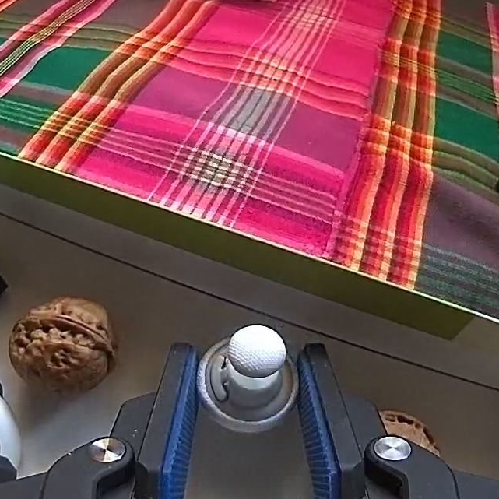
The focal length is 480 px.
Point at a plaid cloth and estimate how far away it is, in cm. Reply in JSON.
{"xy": [347, 121], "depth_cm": 20.1}
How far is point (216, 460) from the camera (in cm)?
11.8
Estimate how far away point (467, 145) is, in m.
0.199
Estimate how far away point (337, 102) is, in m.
0.210
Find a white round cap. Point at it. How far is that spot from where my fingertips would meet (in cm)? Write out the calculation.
Where the fingertips would meet: at (246, 370), depth ≈ 12.9 cm
White round cap: at (256, 349), depth ≈ 10.1 cm
Ahead = object depth - fingertip depth = 10.1 - 12.9 = -2.8 cm
Right of the fingertips ≈ 0.2 cm
Down from the fingertips ≈ -1.3 cm
Total distance = sqrt(ahead^2 + right^2 + down^2) = sqrt((-2.8)^2 + 0.2^2 + (-1.3)^2) = 3.1 cm
